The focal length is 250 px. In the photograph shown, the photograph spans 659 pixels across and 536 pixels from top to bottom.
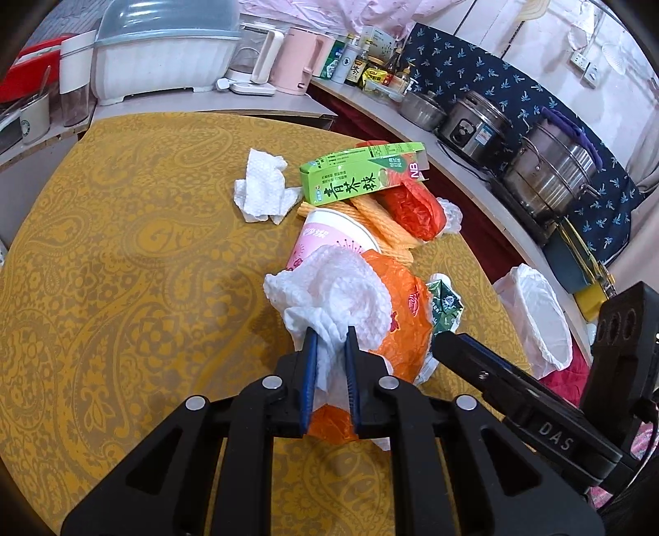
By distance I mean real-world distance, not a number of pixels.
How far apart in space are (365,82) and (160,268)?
1017 mm

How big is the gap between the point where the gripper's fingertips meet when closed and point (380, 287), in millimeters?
36

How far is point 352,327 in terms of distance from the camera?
0.115 meters

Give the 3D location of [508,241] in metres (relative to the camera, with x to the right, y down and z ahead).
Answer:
(0.445, -0.064, 0.518)

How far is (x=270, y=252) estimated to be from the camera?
233 millimetres

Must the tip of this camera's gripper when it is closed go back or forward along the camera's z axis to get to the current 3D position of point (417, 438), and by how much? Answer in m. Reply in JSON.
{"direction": "back", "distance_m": 0.079}

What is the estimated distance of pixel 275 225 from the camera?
10.07 inches

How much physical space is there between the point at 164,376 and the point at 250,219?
0.163 metres

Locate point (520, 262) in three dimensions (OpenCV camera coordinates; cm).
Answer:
(48.3, -1.4, 51.2)

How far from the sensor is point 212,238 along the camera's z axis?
0.710ft

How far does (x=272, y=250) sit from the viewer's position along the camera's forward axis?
0.235 m

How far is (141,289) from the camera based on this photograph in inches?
6.31

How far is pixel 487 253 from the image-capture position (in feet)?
2.072

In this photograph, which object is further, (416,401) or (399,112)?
(399,112)

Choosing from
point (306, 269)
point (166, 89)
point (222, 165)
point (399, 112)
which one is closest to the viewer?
point (306, 269)

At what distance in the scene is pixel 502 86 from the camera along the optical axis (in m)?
0.699

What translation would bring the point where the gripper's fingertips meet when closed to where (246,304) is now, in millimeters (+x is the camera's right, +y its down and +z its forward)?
(-66, -5, 62)

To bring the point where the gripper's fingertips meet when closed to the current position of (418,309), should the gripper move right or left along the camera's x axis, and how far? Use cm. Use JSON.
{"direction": "right", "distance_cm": 6.5}

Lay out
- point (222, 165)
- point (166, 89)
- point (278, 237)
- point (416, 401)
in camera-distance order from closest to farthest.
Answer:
point (416, 401), point (278, 237), point (222, 165), point (166, 89)

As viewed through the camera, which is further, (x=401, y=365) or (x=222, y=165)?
(x=222, y=165)

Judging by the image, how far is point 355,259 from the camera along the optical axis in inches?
5.99

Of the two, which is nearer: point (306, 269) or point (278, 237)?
point (306, 269)

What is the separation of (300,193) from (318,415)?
223mm

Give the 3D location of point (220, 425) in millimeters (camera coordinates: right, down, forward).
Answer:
(-35, 50, 63)

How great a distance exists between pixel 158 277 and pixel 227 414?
0.511ft

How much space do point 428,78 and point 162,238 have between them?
136.7 cm

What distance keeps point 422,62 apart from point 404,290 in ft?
4.472
